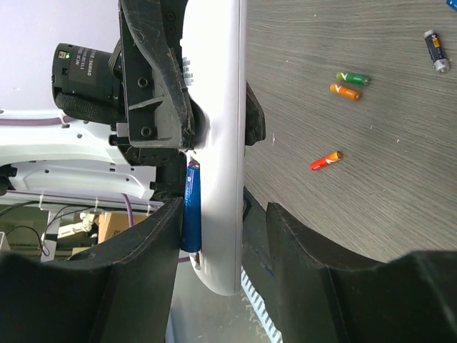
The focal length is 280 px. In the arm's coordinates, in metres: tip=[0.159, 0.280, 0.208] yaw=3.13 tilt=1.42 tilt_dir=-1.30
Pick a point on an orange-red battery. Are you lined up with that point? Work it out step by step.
Orange-red battery: pixel (333, 157)
Going straight down, the gripper lands at: (420, 234)
Gap right in the image ≈ -0.066 m
Gap up in the image ≈ 0.094 m
Image right, in the arm's axes = (cos(yaw), sin(yaw)) = (cos(3.13), sin(3.13)) = (-1.000, 0.012)
Image up, in the arm's axes = (-sin(yaw), cos(yaw)) = (-0.012, -1.000)
Move = gap right · image right + gap up · image up = -0.066 · (-1.000, 0.012) + 0.094 · (-0.012, -1.000) = (0.065, -0.095) m
New position = tip + move = (0.159, 0.280) + (0.065, -0.095) = (0.224, 0.185) m
Length of the move = √(0.065² + (-0.095)²) = 0.115 m
Lined up (within 0.02 m)? 0.115 ≥ 0.02, so no
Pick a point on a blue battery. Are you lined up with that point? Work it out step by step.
Blue battery: pixel (191, 235)
Going straight down, the gripper lands at: (420, 234)
Gap right in the image ≈ 0.004 m
Gap up in the image ≈ -0.018 m
Image right, in the arm's axes = (cos(yaw), sin(yaw)) = (cos(3.13), sin(3.13)) = (-1.000, 0.012)
Image up, in the arm's axes = (-sin(yaw), cos(yaw)) = (-0.012, -1.000)
Move = gap right · image right + gap up · image up = 0.004 · (-1.000, 0.012) + (-0.018) · (-0.012, -1.000) = (-0.004, 0.018) m
New position = tip + move = (0.159, 0.280) + (-0.004, 0.018) = (0.155, 0.298) m
Length of the move = √((-0.004)² + 0.018²) = 0.018 m
Lined up (within 0.02 m)? 0.018 < 0.02, so yes
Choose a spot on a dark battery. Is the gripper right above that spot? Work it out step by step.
Dark battery: pixel (440, 62)
Going straight down, the gripper lands at: (420, 234)
Gap right in the image ≈ 0.055 m
Gap up in the image ≈ 0.135 m
Image right, in the arm's axes = (cos(yaw), sin(yaw)) = (cos(3.13), sin(3.13)) = (-1.000, 0.012)
Image up, in the arm's axes = (-sin(yaw), cos(yaw)) = (-0.012, -1.000)
Move = gap right · image right + gap up · image up = 0.055 · (-1.000, 0.012) + 0.135 · (-0.012, -1.000) = (-0.057, -0.134) m
New position = tip + move = (0.159, 0.280) + (-0.057, -0.134) = (0.102, 0.146) m
Length of the move = √((-0.057)² + (-0.134)²) = 0.146 m
Lined up (within 0.02 m)? 0.146 ≥ 0.02, so no
